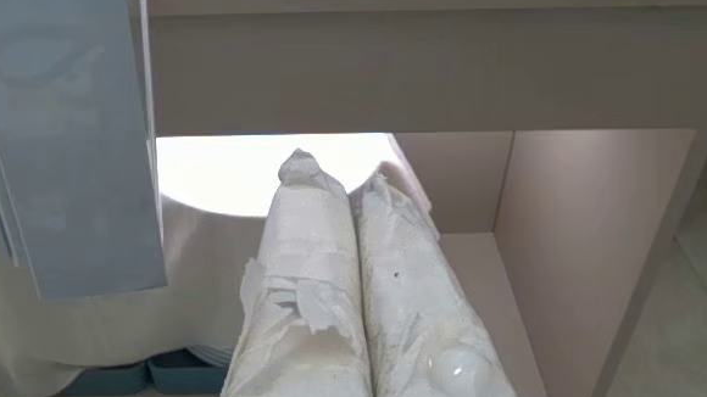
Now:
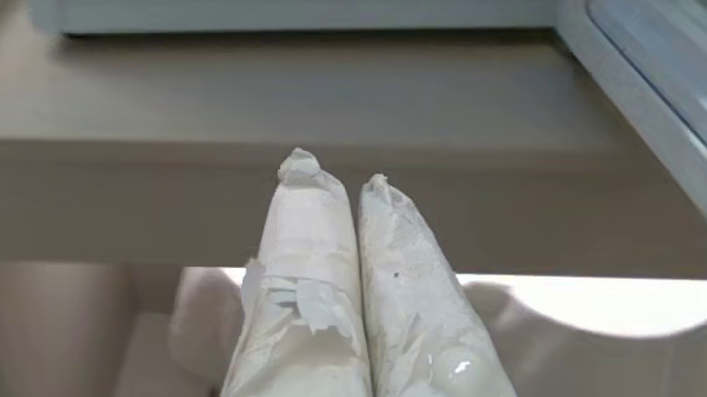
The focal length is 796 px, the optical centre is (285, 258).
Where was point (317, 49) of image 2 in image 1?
out of view
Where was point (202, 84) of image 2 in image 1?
out of view
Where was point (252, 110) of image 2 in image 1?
out of view
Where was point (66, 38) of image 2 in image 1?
out of view
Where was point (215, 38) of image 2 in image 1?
out of view
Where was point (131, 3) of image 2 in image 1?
out of view
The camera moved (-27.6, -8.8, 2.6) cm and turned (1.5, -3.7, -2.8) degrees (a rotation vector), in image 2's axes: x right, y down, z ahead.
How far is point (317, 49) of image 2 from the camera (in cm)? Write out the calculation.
In image 1: out of view, so can't triangulate
Estimated depth ≈ 53.9 cm
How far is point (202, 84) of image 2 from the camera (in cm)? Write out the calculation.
In image 1: out of view, so can't triangulate
Estimated depth ≈ 50.6 cm
